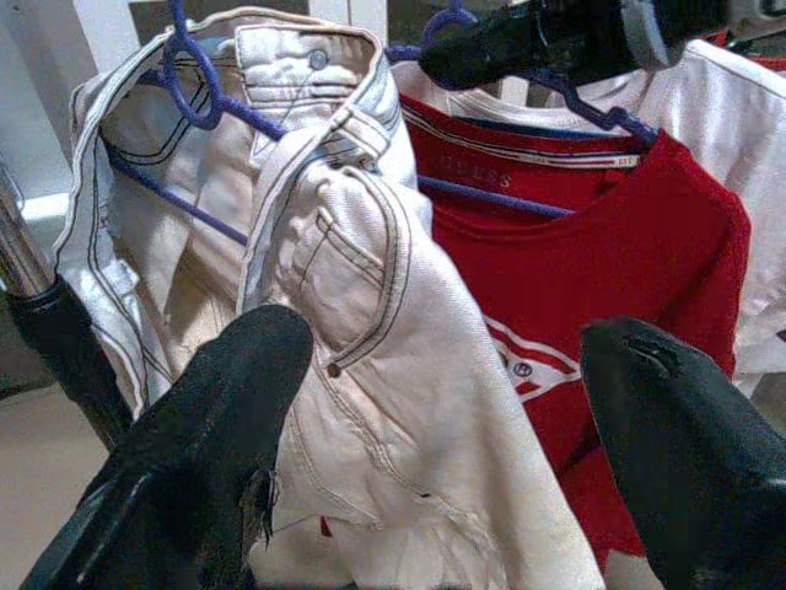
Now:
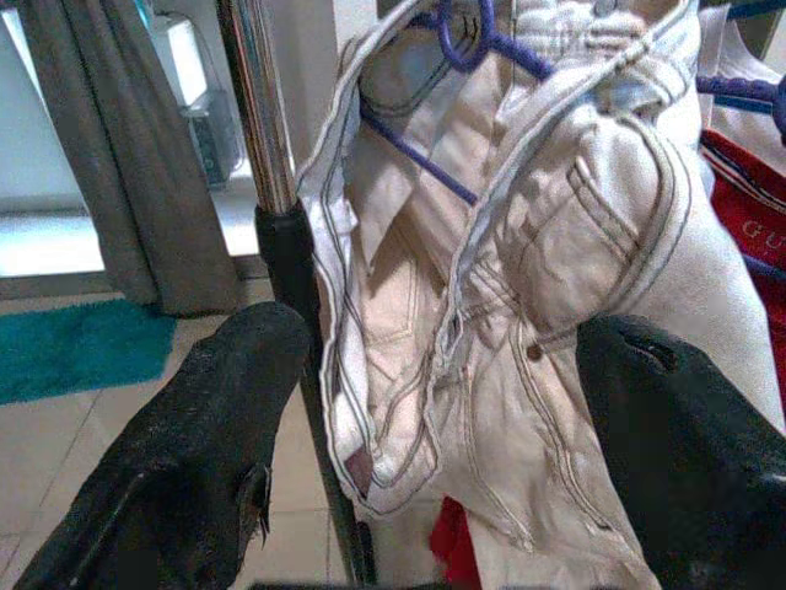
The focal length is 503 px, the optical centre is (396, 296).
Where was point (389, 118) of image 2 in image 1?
[146, 166]
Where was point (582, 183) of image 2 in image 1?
[329, 228]
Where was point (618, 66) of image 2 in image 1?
[332, 129]
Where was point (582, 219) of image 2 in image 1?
[337, 258]
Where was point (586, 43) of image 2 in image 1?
[310, 93]
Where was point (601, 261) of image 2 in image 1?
[361, 289]
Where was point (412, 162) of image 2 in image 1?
[180, 210]
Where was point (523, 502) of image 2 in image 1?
[362, 494]
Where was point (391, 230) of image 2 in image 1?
[177, 276]
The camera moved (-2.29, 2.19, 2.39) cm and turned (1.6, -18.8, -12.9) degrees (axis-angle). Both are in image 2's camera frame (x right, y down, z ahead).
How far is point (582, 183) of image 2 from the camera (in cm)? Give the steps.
Same point in image 1: (329, 228)
Lens distortion: small
With the camera's turn undone = (329, 228) rotated by (-1.6, 18.8, 12.9) degrees = (510, 247)
Shift in x = 510 - 582 = -72 px
Pixels from centre = 510 - 396 = 114 px
Depth = (focal length * move right - pixels from centre * move ahead) / shift = (503 * (-2.29) - 114 * 2.39) / (-72) = (-1151.87 - 272.46) / (-72) = -1424.33 / (-72) = 19.8 cm
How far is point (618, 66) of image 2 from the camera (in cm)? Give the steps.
Same point in image 1: (332, 129)
Lens distortion: small
With the camera's turn undone = (332, 129) rotated by (-1.6, 18.8, 12.9) degrees = (536, 149)
Shift in y = 149 - 66 = 83 px
Pixels from centre = 149 - 296 = -147 px
Depth = (focal length * move down - pixels from centre * move ahead) / shift = (503 * 2.19 - (-147) * 2.39) / 83 = (1101.57 - (-351.33)) / 83 = 1452.9 / 83 = 17.5 cm
